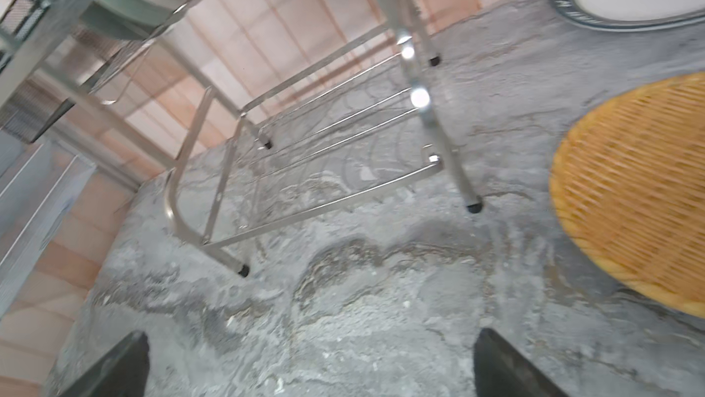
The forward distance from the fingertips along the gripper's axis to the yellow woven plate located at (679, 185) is 152 mm.
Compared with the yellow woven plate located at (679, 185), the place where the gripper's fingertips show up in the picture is lower.
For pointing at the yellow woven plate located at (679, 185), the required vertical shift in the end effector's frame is down.
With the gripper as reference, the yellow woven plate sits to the right.
